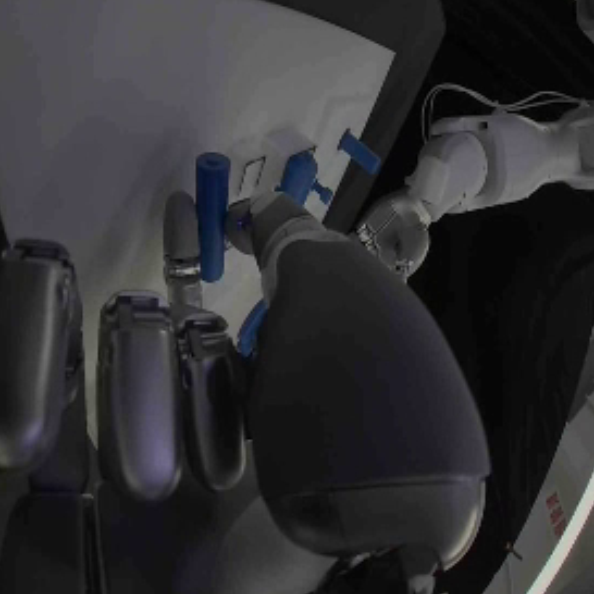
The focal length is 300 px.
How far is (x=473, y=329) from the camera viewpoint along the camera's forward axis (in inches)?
36.53

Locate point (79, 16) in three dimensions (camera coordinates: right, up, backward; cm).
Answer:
(-5.6, 6.1, -4.9)

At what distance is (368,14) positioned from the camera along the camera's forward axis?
7.71 inches

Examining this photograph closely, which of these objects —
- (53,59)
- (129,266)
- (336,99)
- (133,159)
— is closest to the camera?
(53,59)

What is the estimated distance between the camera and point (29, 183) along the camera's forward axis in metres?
0.061

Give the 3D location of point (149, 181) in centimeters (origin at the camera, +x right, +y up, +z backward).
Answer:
(-6.1, 3.9, -10.8)

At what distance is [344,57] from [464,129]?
0.908 ft

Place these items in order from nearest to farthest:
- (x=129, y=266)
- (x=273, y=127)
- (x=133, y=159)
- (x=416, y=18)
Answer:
(x=133, y=159) → (x=129, y=266) → (x=273, y=127) → (x=416, y=18)

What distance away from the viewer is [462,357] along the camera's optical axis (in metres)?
0.916

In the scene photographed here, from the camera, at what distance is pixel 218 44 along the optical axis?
9.9cm

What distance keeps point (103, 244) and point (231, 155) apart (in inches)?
3.06

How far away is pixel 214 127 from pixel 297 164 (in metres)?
0.064

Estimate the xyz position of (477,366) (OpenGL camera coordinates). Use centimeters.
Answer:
(61.9, -19.2, -91.3)

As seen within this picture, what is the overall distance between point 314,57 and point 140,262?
0.480 ft

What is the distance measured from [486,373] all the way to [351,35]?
3.315 ft

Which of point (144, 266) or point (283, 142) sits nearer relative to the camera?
point (144, 266)

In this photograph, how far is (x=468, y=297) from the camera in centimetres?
93.9

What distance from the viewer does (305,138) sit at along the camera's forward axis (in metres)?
0.196

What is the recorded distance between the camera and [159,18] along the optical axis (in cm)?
7.1

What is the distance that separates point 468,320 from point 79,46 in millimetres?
1096

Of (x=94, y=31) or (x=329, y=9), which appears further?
(x=329, y=9)

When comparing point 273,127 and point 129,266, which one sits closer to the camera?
point 129,266

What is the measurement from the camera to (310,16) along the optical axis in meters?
0.138
